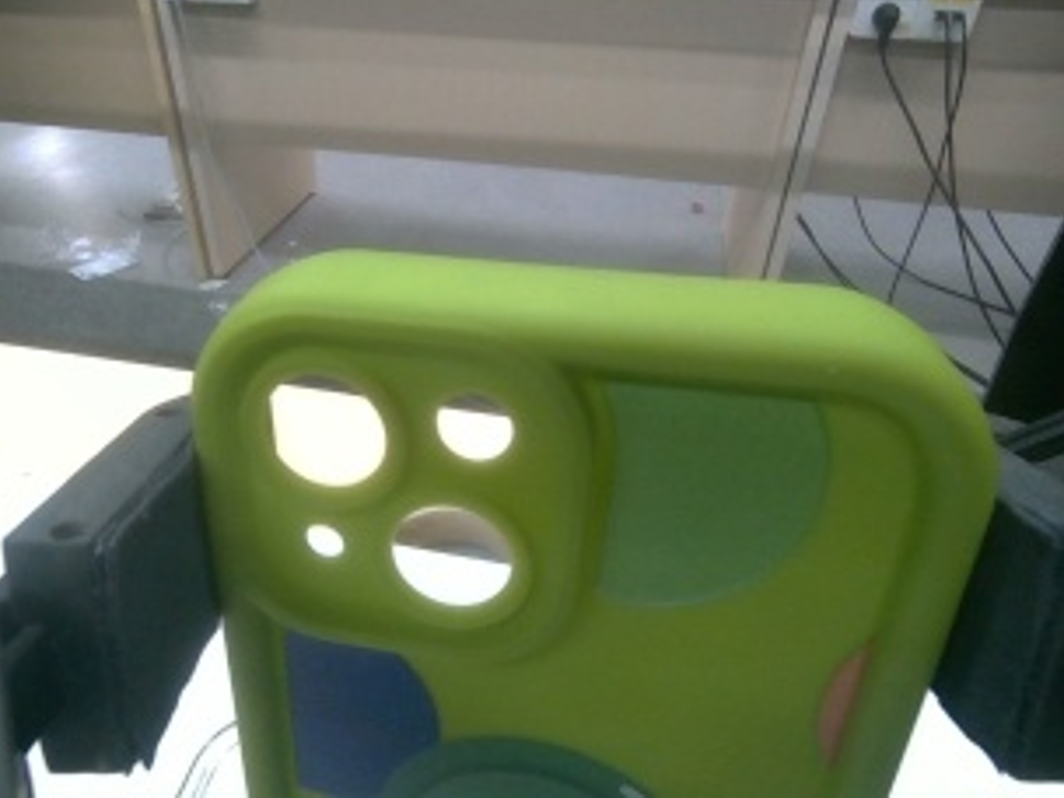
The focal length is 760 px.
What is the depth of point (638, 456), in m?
0.070
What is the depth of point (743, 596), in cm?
7.3
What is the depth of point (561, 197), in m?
2.102
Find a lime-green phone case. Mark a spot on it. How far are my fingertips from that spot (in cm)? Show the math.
Where the fingertips would meet: pixel (526, 423), depth: about 11.2 cm
Lime-green phone case: pixel (708, 495), depth: about 7.0 cm
Forward = object depth - fingertip depth = 7.0 - 11.2 = -4.2 cm
Right of the fingertips: about 1.4 cm
Down from the fingertips: about 0.4 cm
Total distance = sqrt(forward^2 + right^2 + down^2) = sqrt((-4.2)^2 + 1.4^2 + 0.4^2) = 4.4 cm
